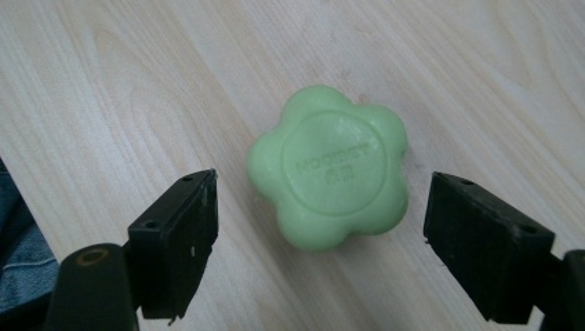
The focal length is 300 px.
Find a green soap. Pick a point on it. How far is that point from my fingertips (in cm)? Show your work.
Where the fingertips would meet: at (315, 182), depth ~ 11.2 cm
Green soap: at (326, 160), depth ~ 11.0 cm
Ahead = object depth - fingertip depth = 11.0 - 11.2 = -0.2 cm
Right of the fingertips ~ 0.4 cm
Down from the fingertips ~ -0.8 cm
Straight-line distance = sqrt(ahead**2 + right**2 + down**2) = sqrt((-0.2)**2 + 0.4**2 + (-0.8)**2) = 0.9 cm
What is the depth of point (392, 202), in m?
0.109
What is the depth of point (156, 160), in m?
0.144
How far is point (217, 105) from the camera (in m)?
0.149
